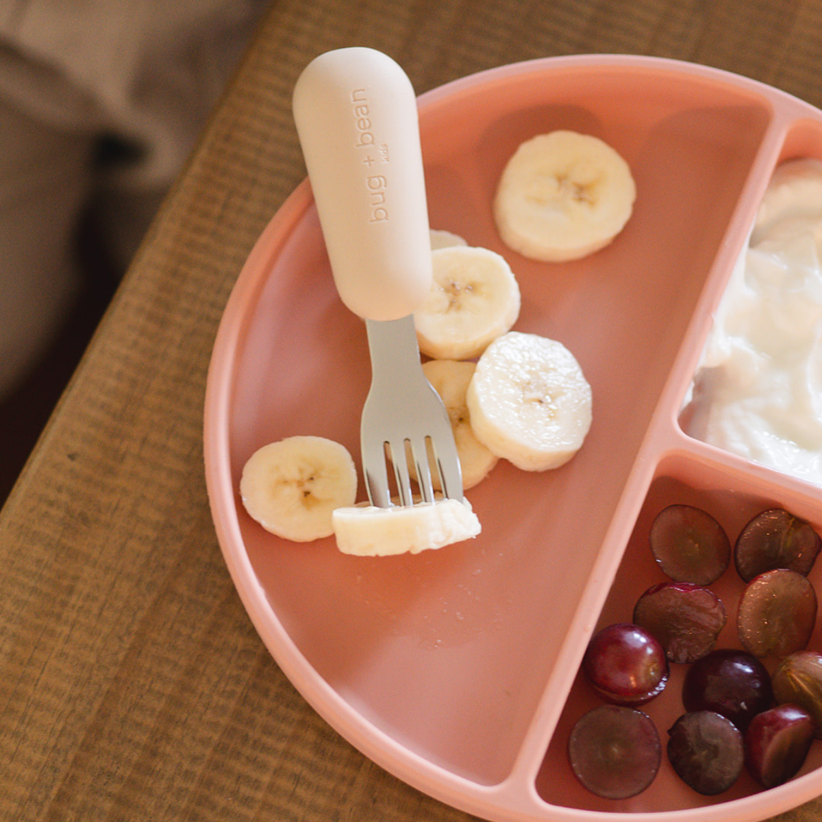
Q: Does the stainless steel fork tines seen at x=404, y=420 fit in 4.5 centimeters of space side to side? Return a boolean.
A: True
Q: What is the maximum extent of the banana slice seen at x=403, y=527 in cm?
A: 3.3
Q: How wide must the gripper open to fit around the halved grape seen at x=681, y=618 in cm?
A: 2.0
